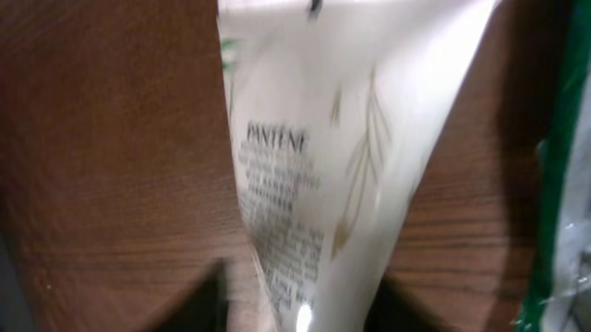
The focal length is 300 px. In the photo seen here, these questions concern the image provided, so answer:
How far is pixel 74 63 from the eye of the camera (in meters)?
0.180

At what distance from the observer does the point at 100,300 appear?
0.235 meters

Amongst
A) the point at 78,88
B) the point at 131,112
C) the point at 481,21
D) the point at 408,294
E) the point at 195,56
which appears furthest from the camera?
the point at 78,88

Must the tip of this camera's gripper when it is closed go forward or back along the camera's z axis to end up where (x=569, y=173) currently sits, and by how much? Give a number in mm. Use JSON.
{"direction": "back", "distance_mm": 17}

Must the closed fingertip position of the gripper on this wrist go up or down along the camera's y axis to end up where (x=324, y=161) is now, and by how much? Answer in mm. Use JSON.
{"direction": "up", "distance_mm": 35}

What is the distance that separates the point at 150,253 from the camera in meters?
0.185

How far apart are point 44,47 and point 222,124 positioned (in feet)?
0.506

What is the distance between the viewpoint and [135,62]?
6.01 inches

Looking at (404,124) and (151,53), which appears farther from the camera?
(151,53)

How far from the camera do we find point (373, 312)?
0.078 meters

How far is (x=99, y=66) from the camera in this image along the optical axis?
0.552 feet

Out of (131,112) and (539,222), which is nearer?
(539,222)

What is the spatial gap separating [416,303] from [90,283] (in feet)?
0.821

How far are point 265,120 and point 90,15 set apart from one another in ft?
0.430

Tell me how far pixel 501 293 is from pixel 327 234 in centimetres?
5.7

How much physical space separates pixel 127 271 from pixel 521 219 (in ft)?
0.733

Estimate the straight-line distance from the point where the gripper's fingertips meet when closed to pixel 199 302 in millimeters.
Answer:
34

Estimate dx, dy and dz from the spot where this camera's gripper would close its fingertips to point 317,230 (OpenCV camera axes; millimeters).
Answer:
(8, -12, 8)

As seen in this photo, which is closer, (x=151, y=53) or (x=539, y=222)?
(x=539, y=222)

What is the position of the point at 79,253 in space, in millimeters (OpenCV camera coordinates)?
(-171, 68, 234)

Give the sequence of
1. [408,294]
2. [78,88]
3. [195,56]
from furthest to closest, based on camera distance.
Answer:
[78,88] → [195,56] → [408,294]

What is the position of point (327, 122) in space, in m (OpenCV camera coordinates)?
(0.010, -0.015, 0.099)

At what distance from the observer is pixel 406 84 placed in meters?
0.086

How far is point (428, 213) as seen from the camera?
0.324 ft

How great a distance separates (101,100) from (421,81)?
176mm

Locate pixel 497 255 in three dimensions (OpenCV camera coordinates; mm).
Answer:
(62, 28, 92)

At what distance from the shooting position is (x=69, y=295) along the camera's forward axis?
264mm
